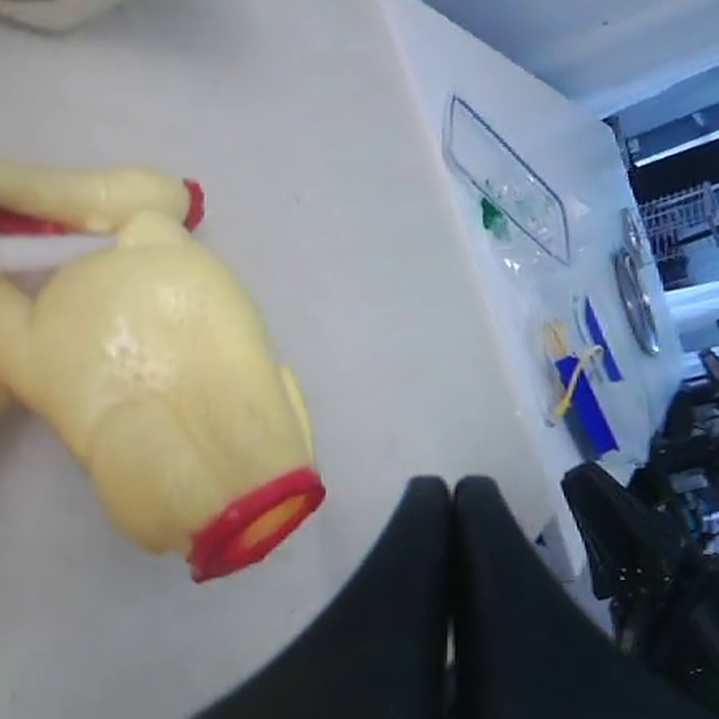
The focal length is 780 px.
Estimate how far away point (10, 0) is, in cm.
39.8
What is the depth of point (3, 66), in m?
0.400
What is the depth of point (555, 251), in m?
1.307
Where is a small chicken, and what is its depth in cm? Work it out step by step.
Position in the image: (139, 350)
Edges: (67, 263), (283, 539)
Apparent size = √((283 - 67)² + (539 - 263)²) = 350 px
Physical size ≈ 12.3 cm
Depth = focal length × physical size / apparent size = 780 × 12.3 / 350 = 27.4 cm
